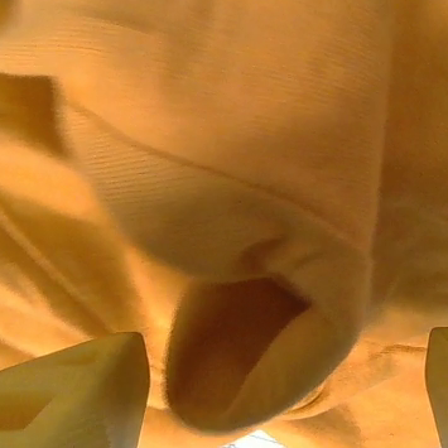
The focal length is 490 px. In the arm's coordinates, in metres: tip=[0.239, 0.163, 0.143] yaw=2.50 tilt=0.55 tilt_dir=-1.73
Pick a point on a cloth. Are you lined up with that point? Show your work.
Cloth: pixel (279, 120)
Going straight down, the gripper lands at: (299, 337)
Error right in the image ~ -0.001 m
Error up in the image ~ 0.044 m
Image right, in the arm's axes = (cos(yaw), sin(yaw)) = (cos(2.50), sin(2.50)) = (-0.801, 0.598)
Image up, in the arm's axes = (-sin(yaw), cos(yaw)) = (-0.598, -0.801)
Move = error right * image right + error up * image up = -0.001 * (-0.801, 0.598) + 0.044 * (-0.598, -0.801) = (-0.026, -0.036) m
New position = tip + move = (0.239, 0.163) + (-0.026, -0.036) = (0.213, 0.127) m
Length of the move = sqrt((-0.026)**2 + (-0.036)**2) = 0.044 m
Lined up (within 0.02 m)? 0.044 >= 0.02, so no
